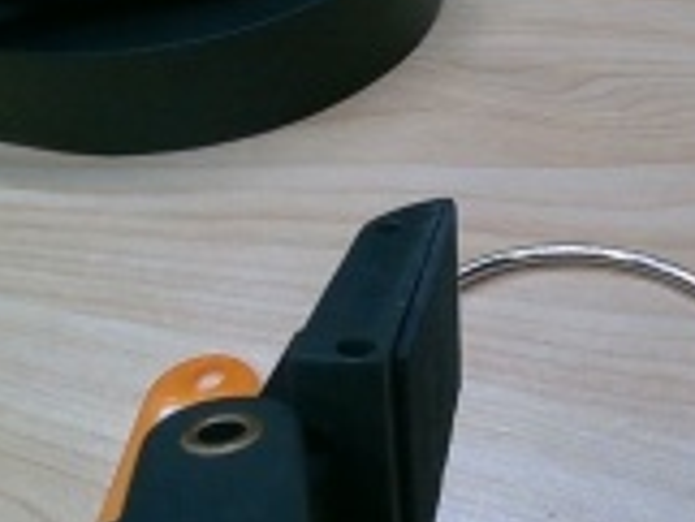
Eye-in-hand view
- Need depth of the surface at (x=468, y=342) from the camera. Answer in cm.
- Approximately 18.9 cm
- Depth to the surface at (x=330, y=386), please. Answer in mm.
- Approximately 75 mm
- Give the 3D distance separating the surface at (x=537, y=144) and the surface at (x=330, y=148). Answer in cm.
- Approximately 5.2 cm
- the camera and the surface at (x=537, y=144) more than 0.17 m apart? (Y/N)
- Y
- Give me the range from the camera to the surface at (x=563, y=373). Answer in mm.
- Approximately 179 mm
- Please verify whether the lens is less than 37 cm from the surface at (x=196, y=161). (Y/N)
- Y
